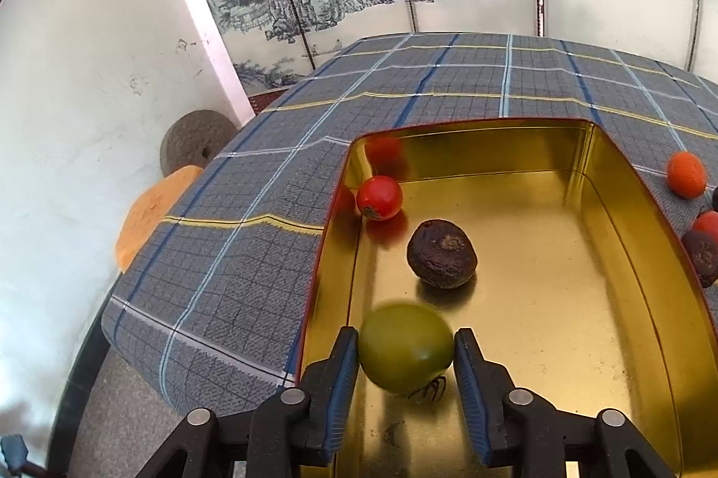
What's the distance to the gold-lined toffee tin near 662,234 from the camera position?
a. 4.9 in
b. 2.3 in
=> a
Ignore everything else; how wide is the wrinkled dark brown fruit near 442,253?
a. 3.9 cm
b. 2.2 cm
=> a
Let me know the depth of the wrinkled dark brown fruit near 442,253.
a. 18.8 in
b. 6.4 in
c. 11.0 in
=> b
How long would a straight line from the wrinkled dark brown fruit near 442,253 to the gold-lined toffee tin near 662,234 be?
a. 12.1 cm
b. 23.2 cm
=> a
